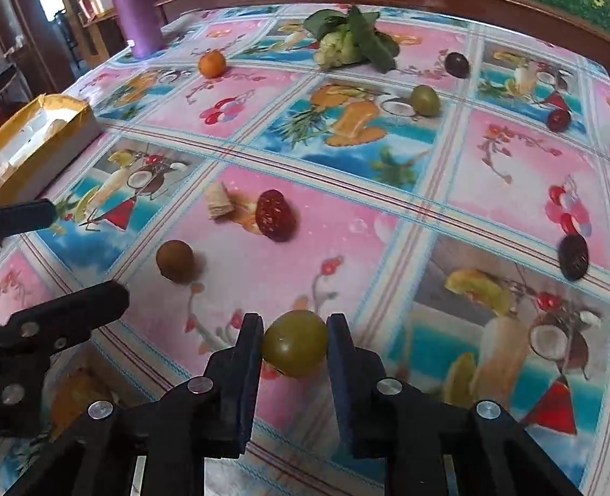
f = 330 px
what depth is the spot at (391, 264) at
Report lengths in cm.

Roughly 16.4 cm from the viewpoint.

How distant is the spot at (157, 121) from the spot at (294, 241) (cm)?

I'd say 20.9 cm.

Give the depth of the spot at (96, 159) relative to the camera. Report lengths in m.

The depth is 0.261 m.

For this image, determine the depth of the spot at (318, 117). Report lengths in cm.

24.7 cm, roughly.

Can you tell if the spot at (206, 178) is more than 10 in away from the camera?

no

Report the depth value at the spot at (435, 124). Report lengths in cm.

23.0 cm, roughly.

